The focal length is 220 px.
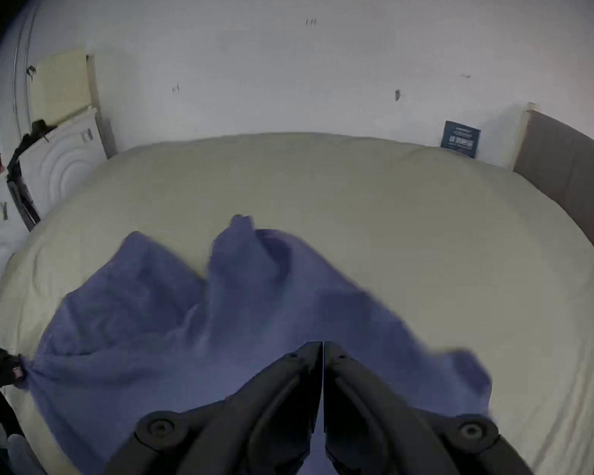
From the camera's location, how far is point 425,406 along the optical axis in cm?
12.1

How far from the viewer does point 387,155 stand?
557mm

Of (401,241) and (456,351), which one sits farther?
(401,241)

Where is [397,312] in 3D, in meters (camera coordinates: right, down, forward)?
(0.103, 0.077, 0.196)

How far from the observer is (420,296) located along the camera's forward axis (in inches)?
8.16

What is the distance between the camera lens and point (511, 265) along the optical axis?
21.8 centimetres

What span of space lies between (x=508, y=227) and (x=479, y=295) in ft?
0.760

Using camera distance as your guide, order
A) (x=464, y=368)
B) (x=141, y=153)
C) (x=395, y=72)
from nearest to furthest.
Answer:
(x=464, y=368)
(x=395, y=72)
(x=141, y=153)

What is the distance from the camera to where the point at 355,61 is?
0.609m

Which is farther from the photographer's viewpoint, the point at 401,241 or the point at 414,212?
the point at 414,212

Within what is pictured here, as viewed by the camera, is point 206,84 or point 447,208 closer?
point 447,208

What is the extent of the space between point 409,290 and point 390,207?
0.569 ft

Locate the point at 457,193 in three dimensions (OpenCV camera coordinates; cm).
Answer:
(35.3, -10.4, 38.3)

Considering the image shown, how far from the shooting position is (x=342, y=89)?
2.266 ft

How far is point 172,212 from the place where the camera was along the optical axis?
14.44 inches

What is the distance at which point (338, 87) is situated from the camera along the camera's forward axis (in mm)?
691

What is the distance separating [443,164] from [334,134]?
1.385 feet

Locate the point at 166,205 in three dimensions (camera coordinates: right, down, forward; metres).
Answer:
(-0.268, -0.067, 0.392)

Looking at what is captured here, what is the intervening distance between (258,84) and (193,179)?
1.795 feet

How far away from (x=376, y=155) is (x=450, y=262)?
0.418 meters

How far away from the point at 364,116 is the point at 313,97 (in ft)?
0.699

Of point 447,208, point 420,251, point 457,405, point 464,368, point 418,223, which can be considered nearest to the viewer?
point 457,405

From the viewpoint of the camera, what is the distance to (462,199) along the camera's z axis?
36.4 cm
